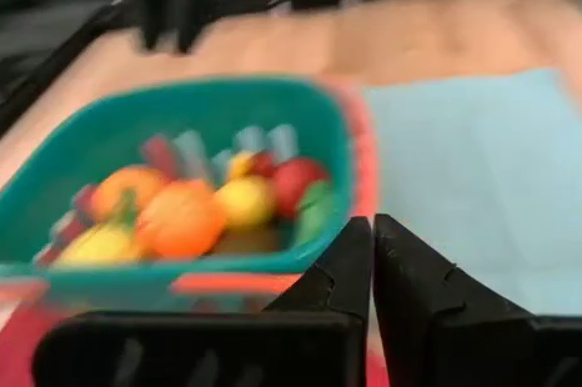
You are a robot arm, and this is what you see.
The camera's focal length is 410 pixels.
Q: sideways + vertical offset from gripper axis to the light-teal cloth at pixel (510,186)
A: right by 5.1 in, down by 2.7 in
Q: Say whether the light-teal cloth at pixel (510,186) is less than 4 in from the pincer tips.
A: no
